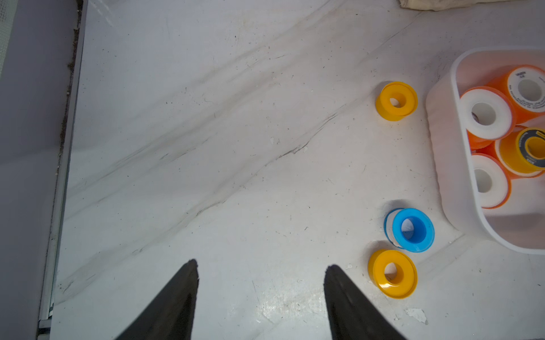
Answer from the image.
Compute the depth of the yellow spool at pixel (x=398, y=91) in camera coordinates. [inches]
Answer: 11.9 inches
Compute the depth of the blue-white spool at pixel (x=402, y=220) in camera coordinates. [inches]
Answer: 10.2 inches
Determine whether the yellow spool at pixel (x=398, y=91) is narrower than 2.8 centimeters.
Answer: No
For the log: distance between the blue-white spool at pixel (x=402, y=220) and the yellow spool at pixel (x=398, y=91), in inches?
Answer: 7.4 inches
